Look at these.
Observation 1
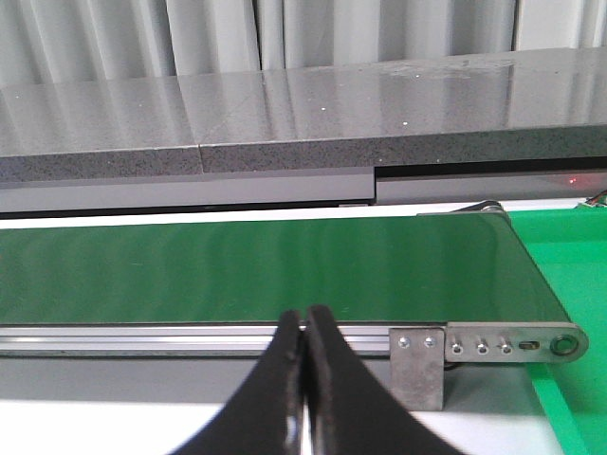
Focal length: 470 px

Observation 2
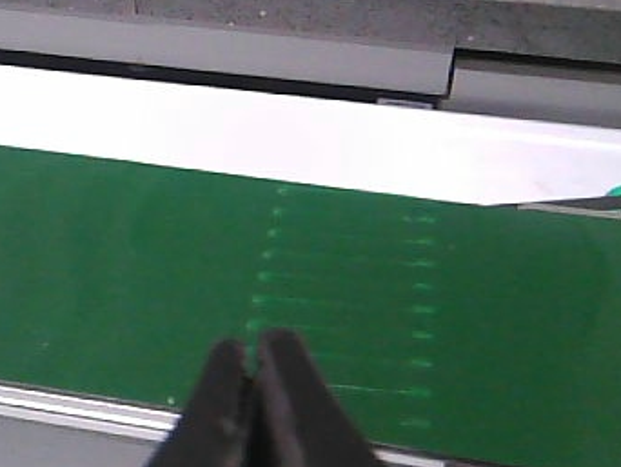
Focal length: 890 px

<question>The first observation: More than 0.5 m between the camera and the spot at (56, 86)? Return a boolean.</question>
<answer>true</answer>
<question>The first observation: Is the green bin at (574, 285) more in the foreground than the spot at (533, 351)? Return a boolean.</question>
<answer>false</answer>
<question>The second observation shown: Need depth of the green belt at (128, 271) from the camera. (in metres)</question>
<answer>Estimated at 0.417 m.</answer>
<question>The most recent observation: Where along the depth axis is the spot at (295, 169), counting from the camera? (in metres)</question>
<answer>The spot at (295, 169) sits about 0.587 m away.</answer>
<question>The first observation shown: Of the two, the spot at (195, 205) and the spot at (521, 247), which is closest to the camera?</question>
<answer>The spot at (521, 247) is closest.</answer>
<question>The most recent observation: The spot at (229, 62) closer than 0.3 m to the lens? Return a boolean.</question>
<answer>false</answer>
